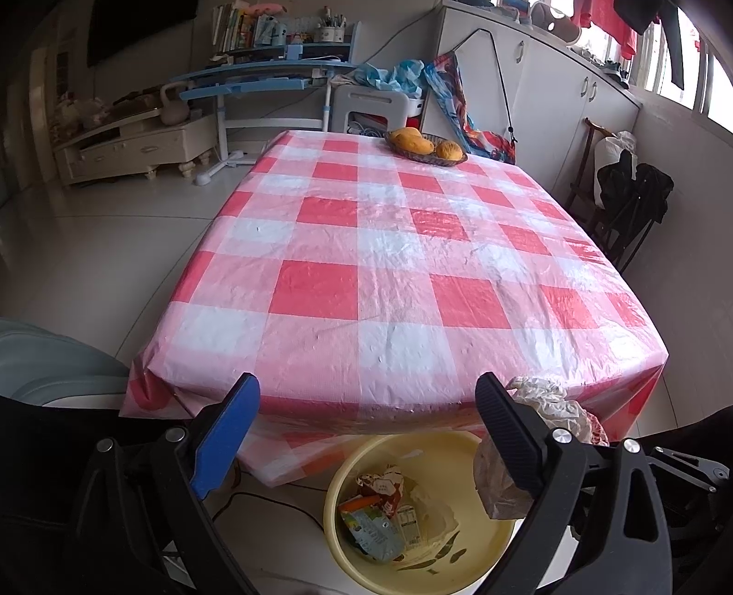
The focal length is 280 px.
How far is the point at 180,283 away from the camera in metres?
0.17

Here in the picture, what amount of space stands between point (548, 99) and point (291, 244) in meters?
1.46

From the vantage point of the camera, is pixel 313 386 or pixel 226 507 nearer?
pixel 313 386

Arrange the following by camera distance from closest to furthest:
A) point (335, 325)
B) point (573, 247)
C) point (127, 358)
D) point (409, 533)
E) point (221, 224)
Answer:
1. point (335, 325)
2. point (221, 224)
3. point (573, 247)
4. point (409, 533)
5. point (127, 358)

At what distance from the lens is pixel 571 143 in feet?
3.34

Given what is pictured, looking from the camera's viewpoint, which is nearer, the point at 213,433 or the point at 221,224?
the point at 213,433

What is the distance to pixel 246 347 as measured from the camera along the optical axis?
149 millimetres

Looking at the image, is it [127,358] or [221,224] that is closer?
[221,224]

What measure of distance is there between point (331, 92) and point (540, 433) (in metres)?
1.42

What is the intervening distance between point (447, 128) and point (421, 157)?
93.8 centimetres

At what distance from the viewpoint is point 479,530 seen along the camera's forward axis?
264 millimetres

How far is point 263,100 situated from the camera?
1.22m

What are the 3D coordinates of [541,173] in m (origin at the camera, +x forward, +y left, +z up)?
(1.181, -0.916, 0.648)

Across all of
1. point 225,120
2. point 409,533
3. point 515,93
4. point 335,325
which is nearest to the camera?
point 335,325

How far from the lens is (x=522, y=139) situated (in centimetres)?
107.7

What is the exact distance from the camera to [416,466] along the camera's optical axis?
0.39 m

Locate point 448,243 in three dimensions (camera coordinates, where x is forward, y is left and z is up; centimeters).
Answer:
(25.6, -7.7, 5.0)

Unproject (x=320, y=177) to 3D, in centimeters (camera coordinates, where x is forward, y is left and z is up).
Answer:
(32.4, 5.6, 14.7)

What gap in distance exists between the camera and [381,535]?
308 mm

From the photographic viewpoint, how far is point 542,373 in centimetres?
16.2

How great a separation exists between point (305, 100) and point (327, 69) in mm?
429

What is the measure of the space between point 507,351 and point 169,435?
0.19 m

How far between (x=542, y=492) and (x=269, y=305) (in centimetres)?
16.9
